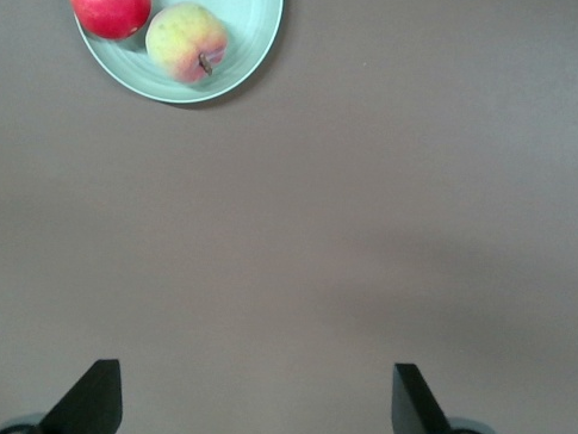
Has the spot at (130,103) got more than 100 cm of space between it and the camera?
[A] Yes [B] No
B
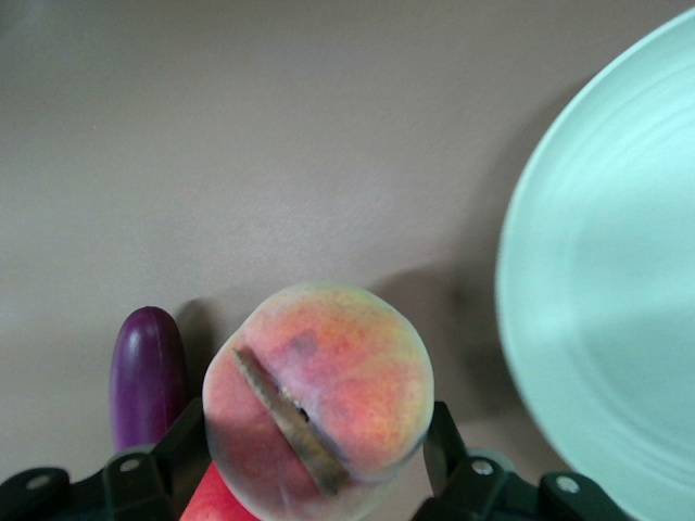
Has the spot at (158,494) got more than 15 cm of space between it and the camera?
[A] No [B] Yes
A
